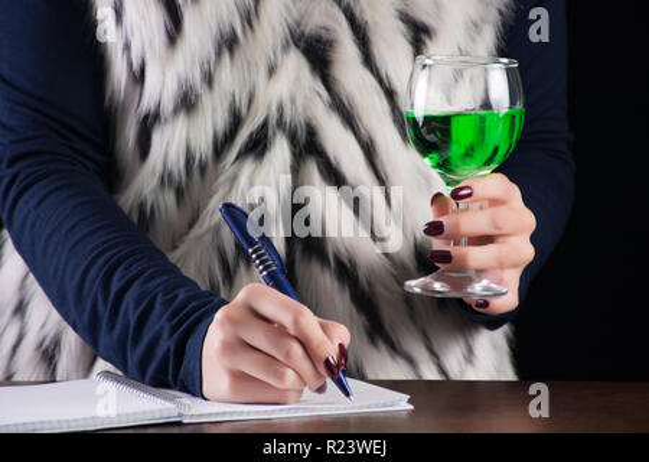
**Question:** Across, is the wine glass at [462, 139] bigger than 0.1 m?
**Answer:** No

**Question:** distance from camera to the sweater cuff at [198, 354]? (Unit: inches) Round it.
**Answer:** 33 in

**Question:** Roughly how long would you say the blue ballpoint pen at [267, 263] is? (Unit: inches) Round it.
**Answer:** 6 in

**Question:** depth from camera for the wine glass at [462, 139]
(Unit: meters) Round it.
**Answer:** 0.88 m

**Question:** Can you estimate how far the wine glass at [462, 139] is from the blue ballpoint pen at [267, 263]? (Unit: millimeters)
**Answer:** 147 mm

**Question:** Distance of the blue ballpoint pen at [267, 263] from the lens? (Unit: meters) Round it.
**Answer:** 0.89 m

